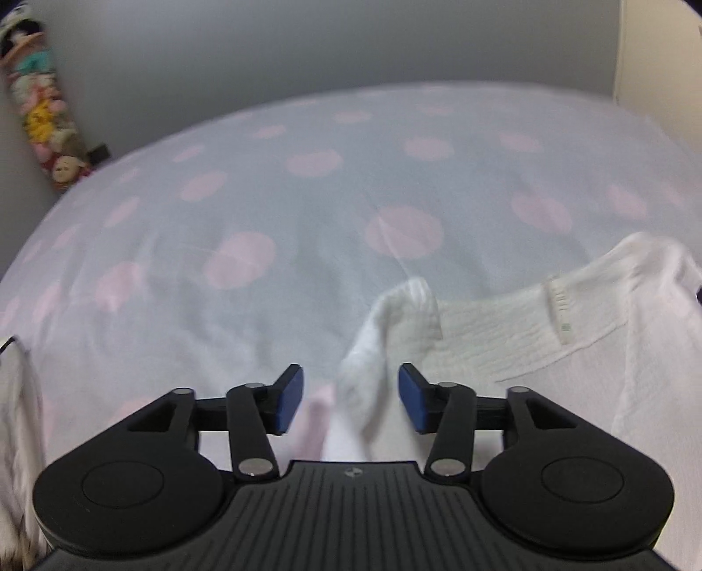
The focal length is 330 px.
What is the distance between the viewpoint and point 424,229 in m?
0.28

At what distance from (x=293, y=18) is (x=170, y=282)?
113.0 cm

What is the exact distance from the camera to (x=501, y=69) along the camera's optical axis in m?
0.85

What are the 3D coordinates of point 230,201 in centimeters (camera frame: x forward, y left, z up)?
(35.8, 14.5, 11.4)

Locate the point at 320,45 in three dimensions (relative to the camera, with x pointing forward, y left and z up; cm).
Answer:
(91.1, 11.6, 89.4)

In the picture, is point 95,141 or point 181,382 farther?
point 95,141

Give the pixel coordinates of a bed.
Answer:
[307,211]

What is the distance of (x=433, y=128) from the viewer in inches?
17.01

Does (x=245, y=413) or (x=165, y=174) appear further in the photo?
(x=165, y=174)

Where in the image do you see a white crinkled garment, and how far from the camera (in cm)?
(549, 352), 19.1 cm

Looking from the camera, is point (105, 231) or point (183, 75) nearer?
point (105, 231)

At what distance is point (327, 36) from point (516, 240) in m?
1.08

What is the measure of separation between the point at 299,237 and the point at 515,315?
0.637 feet

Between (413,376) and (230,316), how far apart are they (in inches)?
6.76

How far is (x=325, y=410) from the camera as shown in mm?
185

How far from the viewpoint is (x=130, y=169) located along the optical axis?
543mm

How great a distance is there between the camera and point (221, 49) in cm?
95.8

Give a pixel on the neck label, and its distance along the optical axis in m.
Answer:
[560, 308], 0.211 m

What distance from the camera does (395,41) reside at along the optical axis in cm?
85.8

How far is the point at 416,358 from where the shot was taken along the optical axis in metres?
0.19
